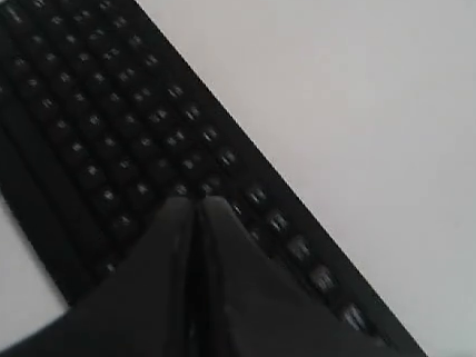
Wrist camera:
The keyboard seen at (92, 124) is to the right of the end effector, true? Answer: No.
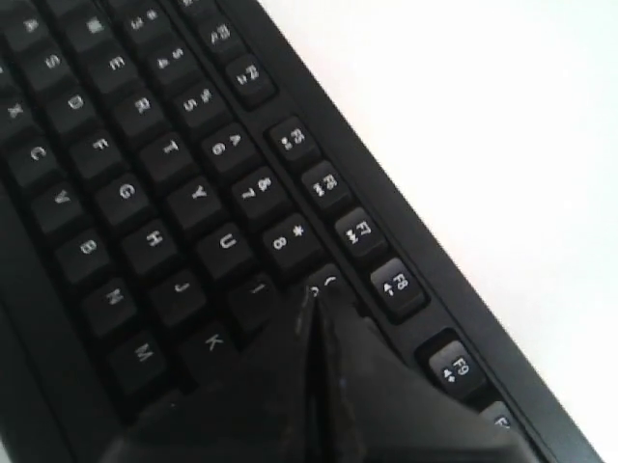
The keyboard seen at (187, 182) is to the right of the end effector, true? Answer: No.
